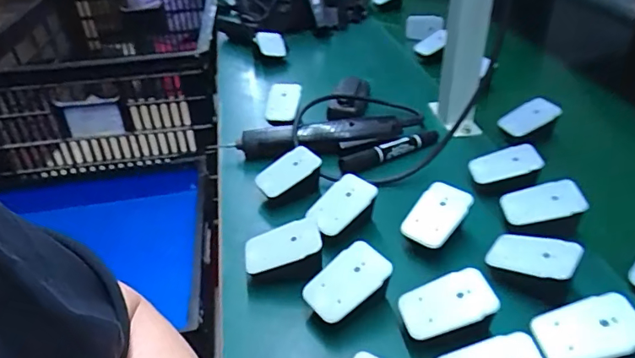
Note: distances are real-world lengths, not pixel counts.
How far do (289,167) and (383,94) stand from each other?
26.4cm

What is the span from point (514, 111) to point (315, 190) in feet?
0.929

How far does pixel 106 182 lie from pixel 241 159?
20.62 inches

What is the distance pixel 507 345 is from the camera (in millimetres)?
319

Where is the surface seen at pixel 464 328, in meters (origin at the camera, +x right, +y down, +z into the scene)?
(0.106, 0.108, 0.345)

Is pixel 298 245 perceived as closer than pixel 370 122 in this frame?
Yes

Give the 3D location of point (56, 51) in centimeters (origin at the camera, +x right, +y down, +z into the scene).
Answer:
(-76.1, -37.1, 139.1)

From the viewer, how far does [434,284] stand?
37.4 centimetres

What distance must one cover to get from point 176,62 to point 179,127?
133 mm

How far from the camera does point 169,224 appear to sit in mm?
1011

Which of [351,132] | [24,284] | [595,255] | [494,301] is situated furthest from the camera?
[351,132]

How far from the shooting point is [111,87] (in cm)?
89.1

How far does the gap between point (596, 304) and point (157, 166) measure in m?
0.839

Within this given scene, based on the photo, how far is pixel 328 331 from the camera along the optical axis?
0.381 m

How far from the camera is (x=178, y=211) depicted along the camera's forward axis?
1003 millimetres

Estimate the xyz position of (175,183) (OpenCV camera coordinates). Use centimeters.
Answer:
(-29.6, 1.0, 98.9)

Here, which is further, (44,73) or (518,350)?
(44,73)

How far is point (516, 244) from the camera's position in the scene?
413mm

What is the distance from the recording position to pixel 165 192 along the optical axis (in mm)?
995

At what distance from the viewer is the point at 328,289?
37.9 centimetres

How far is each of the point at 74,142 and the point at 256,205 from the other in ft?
1.902

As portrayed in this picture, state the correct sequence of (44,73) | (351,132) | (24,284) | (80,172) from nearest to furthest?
1. (24,284)
2. (351,132)
3. (44,73)
4. (80,172)

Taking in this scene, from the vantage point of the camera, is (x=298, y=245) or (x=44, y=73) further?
(x=44, y=73)
